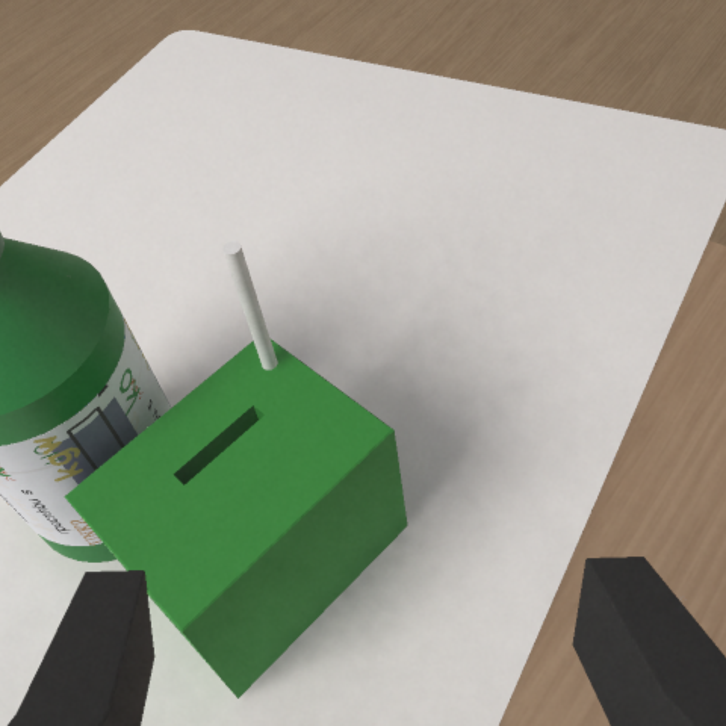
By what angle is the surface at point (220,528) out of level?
About 0°.

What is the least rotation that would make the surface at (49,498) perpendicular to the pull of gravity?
About 90°.

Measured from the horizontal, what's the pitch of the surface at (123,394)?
About 90°.

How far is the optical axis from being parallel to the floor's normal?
About 38°.

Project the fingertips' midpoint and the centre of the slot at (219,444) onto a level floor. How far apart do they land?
About 10.3 cm.

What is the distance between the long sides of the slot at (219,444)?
About 0.6 cm.

